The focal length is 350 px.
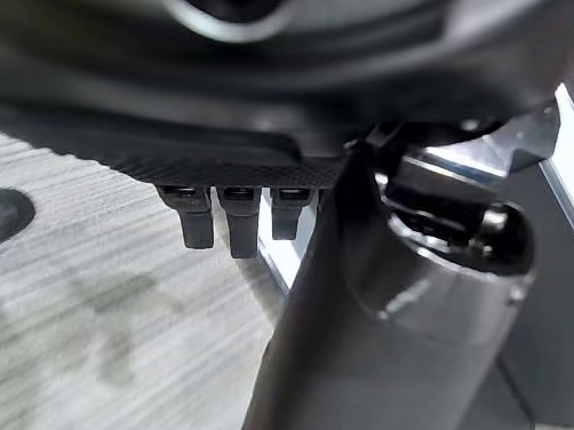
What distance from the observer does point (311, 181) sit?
3.71 inches

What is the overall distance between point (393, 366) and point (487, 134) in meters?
0.052

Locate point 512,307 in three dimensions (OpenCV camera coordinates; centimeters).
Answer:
(4.6, 1.9, 6.8)

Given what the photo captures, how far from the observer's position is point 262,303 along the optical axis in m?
0.664

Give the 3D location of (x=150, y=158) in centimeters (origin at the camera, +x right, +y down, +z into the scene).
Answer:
(-3.1, -1.3, 8.0)

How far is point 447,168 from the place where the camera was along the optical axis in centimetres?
6.9

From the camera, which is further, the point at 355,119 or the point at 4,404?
the point at 4,404

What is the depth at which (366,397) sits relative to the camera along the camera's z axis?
0.266ft

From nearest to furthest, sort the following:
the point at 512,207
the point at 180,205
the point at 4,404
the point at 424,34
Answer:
the point at 424,34 → the point at 512,207 → the point at 180,205 → the point at 4,404

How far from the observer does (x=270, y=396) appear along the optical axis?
100 mm

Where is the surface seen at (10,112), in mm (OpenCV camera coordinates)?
(-47, -17, 61)

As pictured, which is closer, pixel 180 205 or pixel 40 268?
pixel 180 205

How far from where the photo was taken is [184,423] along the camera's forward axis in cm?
56.7

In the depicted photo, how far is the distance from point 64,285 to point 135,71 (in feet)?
1.905

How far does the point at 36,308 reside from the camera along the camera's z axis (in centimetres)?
51.0

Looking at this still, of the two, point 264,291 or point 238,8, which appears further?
point 264,291

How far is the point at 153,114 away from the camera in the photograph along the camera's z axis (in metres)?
0.063

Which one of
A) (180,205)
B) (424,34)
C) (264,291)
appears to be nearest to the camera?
(424,34)

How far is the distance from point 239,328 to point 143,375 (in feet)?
0.559

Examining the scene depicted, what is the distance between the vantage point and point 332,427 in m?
0.086

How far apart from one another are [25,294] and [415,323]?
601 mm

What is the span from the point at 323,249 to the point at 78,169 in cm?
59.5

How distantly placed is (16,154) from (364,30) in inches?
25.21
